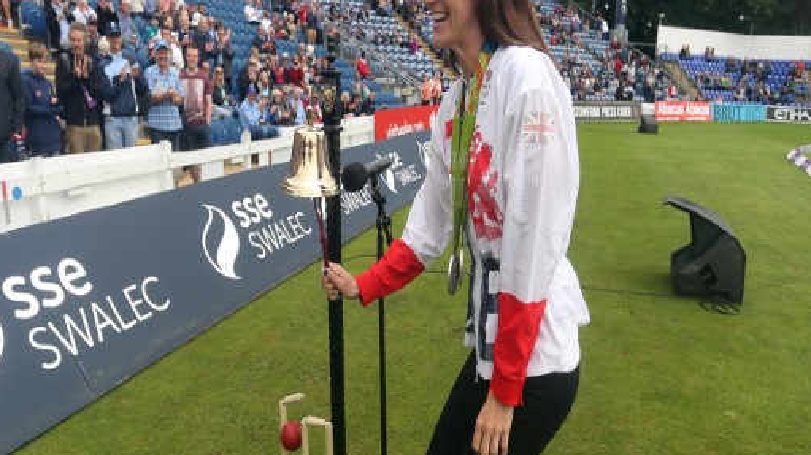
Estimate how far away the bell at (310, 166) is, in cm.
225.8
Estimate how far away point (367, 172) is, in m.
2.248
